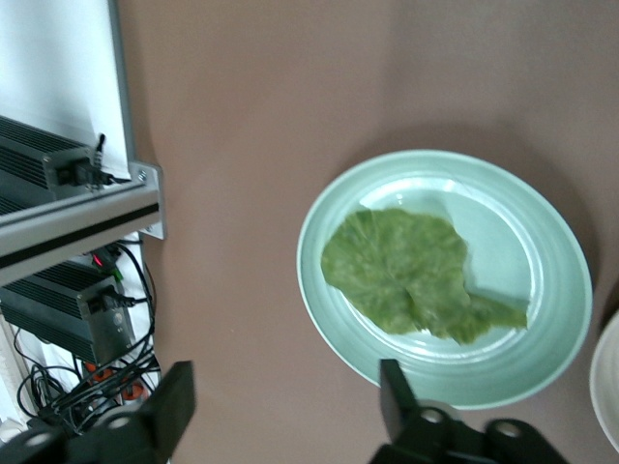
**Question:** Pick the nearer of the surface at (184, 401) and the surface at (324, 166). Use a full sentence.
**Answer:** When the surface at (184, 401) and the surface at (324, 166) are compared by distance to the camera, the closer is the surface at (184, 401).

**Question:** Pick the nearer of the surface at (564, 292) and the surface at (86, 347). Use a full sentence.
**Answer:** When the surface at (564, 292) and the surface at (86, 347) are compared by distance to the camera, the closer is the surface at (564, 292).

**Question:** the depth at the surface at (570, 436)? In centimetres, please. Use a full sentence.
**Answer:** The surface at (570, 436) has a depth from the camera of 27.6 cm.

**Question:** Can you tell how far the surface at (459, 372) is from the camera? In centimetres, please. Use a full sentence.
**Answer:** Relative to the camera, the surface at (459, 372) sits at a depth of 28.6 cm.

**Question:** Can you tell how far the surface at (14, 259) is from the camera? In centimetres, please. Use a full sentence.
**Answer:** In camera coordinates, the surface at (14, 259) has a depth of 27.9 cm.

